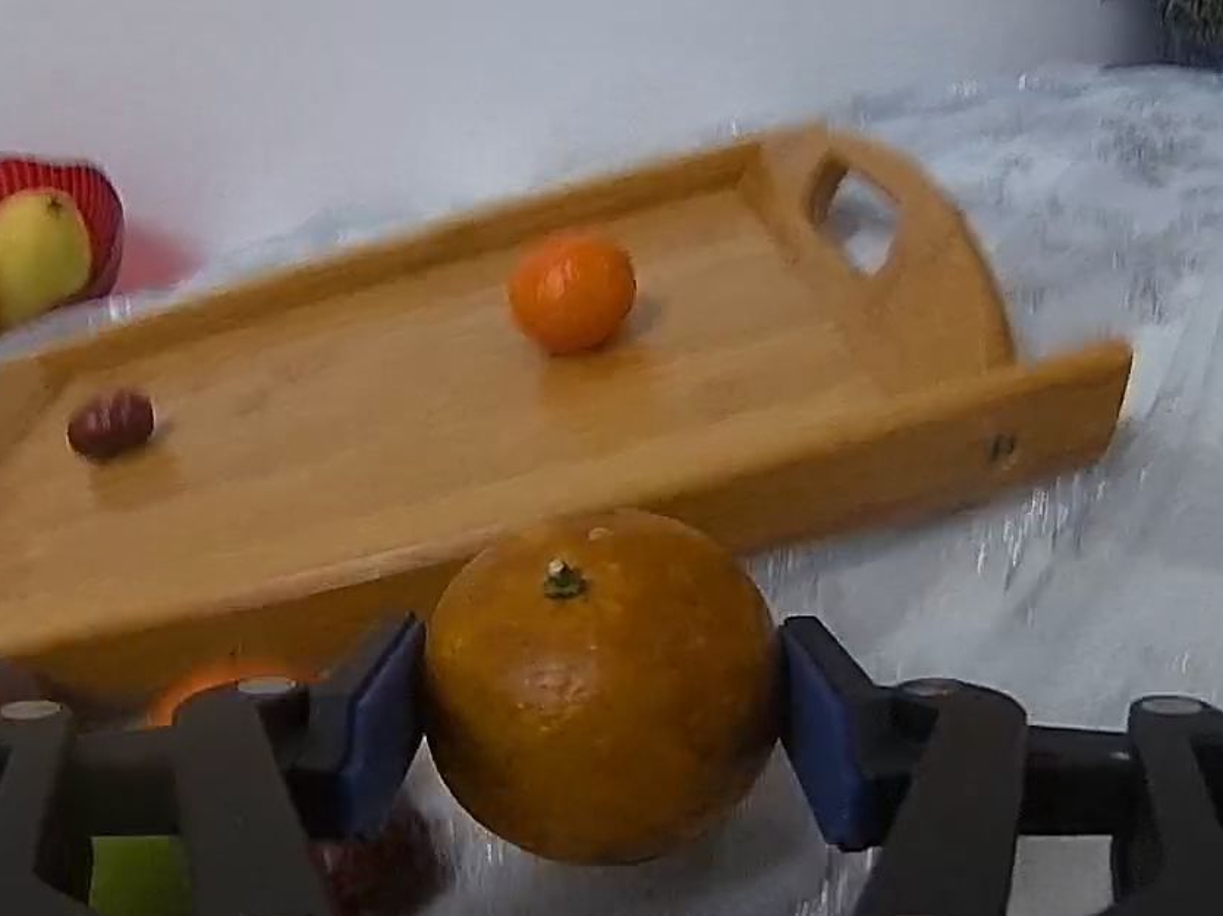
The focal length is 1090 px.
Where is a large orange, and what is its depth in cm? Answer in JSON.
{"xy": [601, 705], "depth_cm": 11.0}
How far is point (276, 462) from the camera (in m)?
0.307
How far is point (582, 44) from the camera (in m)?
0.734
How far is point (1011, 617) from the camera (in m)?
0.186
